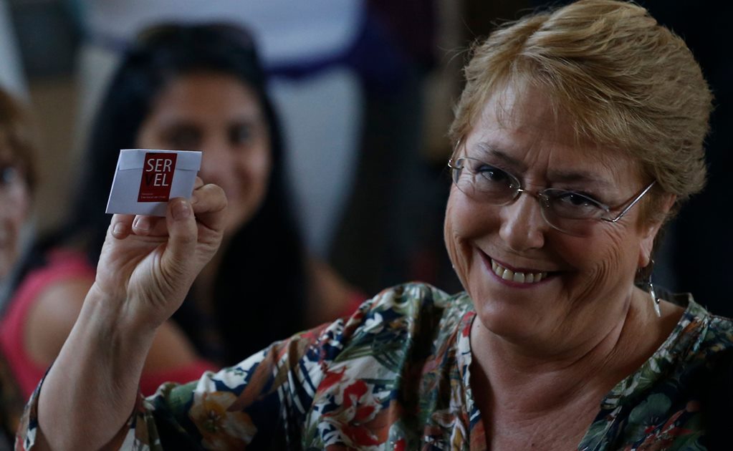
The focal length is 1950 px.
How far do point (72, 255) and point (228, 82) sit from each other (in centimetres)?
88

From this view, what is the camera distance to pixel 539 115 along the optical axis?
2.63 meters

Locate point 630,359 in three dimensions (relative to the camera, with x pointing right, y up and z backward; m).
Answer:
(0.38, -0.19, -2.79)

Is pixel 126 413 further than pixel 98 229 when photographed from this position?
No

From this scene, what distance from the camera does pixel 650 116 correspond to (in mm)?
2602

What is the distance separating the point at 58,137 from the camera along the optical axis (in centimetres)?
834

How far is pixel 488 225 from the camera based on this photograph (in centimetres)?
274

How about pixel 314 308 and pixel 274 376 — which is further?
pixel 314 308

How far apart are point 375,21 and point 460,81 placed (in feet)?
15.7

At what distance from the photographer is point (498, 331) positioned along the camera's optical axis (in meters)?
2.74

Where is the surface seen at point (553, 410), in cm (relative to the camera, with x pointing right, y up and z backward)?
(27, -27, -282)

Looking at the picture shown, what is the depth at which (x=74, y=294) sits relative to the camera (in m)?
5.48

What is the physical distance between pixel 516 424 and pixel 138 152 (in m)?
0.69

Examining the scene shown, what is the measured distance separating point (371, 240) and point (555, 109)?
5.55 metres

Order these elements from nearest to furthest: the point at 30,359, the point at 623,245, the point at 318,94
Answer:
1. the point at 623,245
2. the point at 30,359
3. the point at 318,94

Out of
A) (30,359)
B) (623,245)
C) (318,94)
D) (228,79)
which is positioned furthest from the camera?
(318,94)

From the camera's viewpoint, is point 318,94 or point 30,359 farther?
point 318,94

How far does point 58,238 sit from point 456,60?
210 cm

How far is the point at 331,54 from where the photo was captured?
7.80 meters

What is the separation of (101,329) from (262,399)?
370mm

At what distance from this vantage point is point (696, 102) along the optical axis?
2.71m

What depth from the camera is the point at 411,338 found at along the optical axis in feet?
10.0

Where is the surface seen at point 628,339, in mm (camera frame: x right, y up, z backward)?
(380, -166, -2832)
